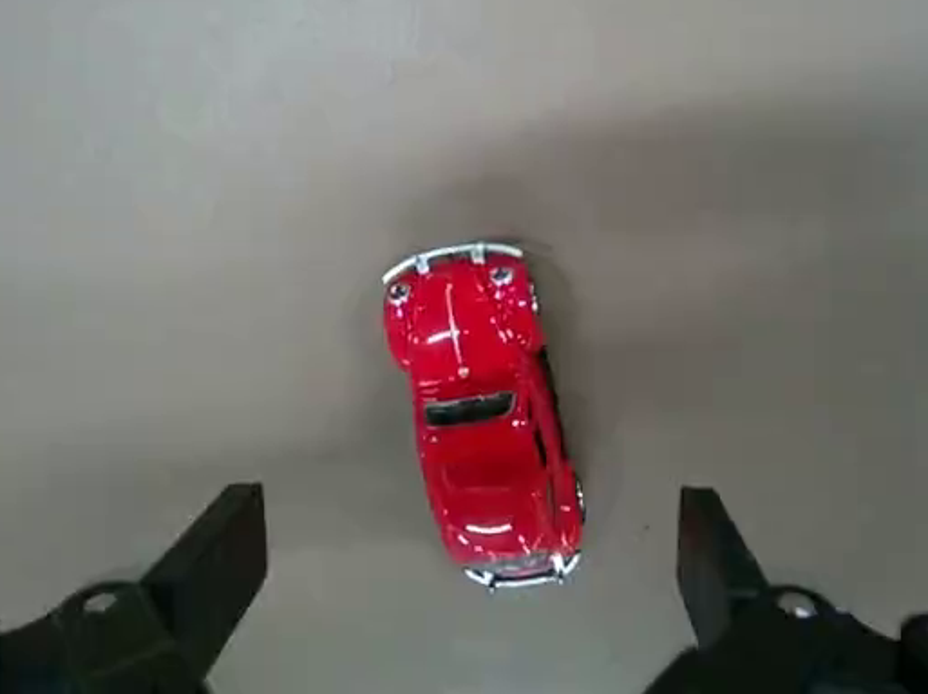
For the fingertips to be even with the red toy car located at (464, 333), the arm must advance 5 cm.
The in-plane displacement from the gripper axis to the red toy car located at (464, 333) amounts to 1 cm to the left and 3 cm up.
